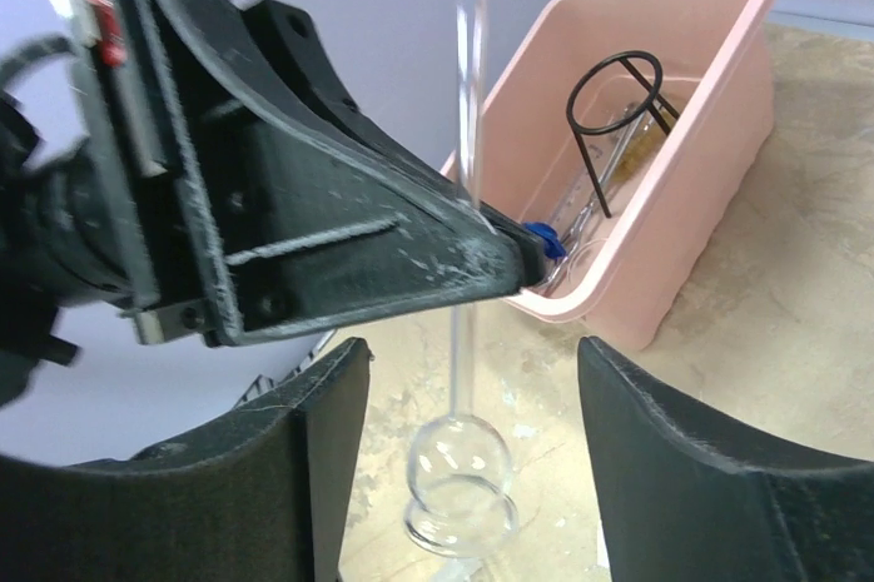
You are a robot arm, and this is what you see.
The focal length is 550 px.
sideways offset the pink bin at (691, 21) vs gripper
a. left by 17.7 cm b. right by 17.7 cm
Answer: b
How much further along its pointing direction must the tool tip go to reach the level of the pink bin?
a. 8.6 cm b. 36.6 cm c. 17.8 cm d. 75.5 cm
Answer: b
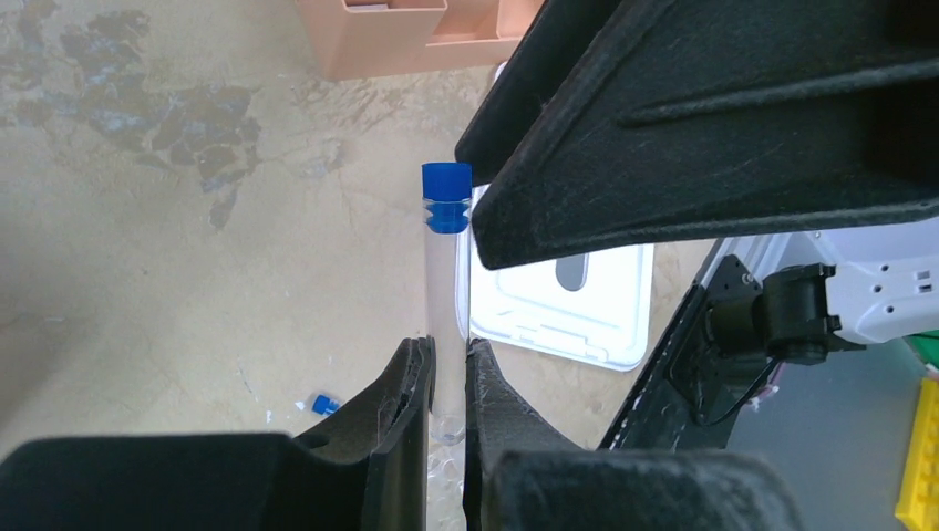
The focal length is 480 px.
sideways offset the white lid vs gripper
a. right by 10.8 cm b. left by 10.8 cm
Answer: a
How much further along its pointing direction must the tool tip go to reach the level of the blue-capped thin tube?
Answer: 1.3 cm
